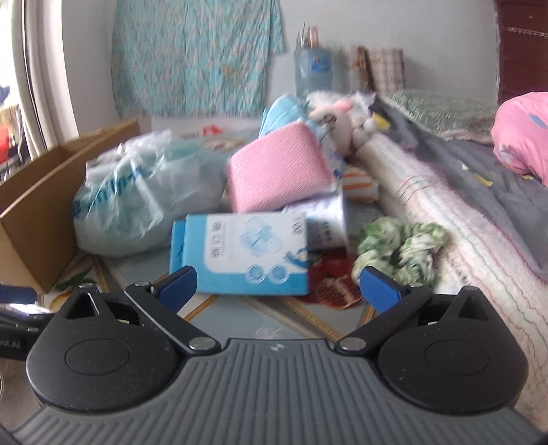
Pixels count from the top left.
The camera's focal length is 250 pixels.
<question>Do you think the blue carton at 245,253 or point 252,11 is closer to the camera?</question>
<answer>the blue carton at 245,253</answer>
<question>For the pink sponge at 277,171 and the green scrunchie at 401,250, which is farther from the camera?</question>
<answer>the pink sponge</answer>
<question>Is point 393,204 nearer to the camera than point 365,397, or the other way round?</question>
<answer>point 365,397</answer>
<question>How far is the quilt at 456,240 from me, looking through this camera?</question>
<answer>197mm</answer>
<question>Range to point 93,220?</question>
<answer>253mm</answer>
